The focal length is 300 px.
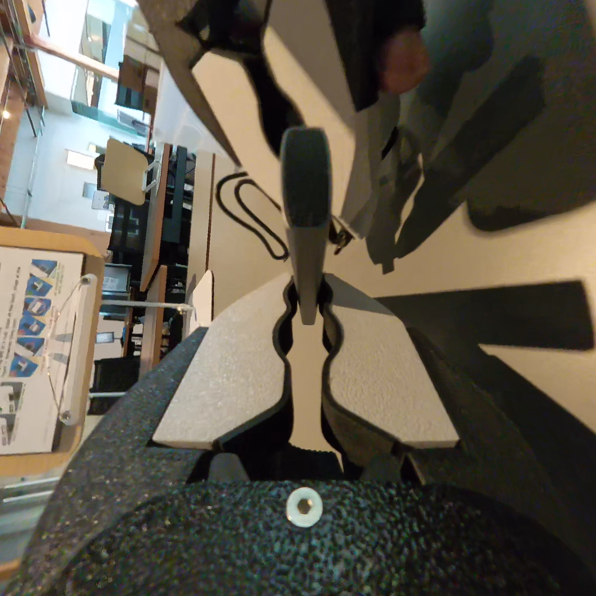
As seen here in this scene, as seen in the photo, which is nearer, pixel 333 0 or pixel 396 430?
pixel 396 430

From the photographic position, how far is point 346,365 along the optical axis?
0.261 feet

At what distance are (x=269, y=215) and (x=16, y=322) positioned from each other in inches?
15.98

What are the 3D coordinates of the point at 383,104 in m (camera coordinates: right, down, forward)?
(0.037, -0.081, 0.127)

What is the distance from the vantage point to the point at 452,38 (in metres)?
0.139

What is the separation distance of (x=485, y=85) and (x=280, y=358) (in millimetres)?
138

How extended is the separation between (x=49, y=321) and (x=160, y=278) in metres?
1.255

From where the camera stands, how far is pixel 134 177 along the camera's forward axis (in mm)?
1851

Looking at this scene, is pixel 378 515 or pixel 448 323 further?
pixel 448 323

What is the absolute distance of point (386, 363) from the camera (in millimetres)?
80

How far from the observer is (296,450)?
0.208m

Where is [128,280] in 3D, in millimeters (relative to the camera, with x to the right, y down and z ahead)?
(-1325, -130, 2425)

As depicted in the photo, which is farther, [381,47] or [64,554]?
[381,47]

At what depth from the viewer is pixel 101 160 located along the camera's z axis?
2585 mm

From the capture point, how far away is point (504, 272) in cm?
10.7

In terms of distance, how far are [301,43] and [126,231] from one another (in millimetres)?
2632

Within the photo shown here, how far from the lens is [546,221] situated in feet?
0.321

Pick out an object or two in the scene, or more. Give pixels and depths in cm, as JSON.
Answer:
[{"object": "clipboard", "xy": [78, 334], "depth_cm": 43.8}]
